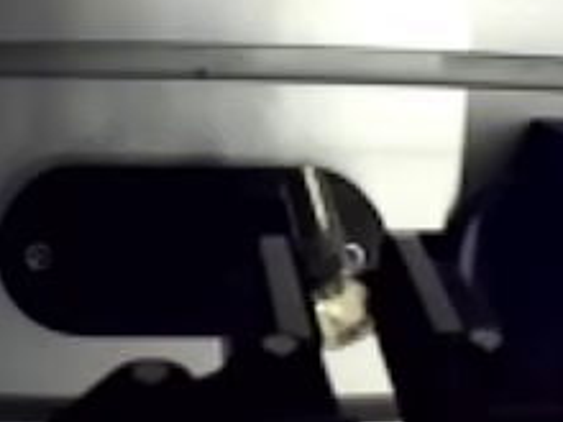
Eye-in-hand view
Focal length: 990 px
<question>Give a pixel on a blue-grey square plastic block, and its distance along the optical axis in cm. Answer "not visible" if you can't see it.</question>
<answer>not visible</answer>
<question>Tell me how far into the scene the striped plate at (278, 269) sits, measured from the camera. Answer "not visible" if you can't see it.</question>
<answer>not visible</answer>
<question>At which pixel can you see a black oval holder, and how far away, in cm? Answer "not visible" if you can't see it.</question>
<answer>(136, 241), 25.2 centimeters</answer>
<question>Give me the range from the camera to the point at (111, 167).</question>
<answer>25.6 centimeters</answer>
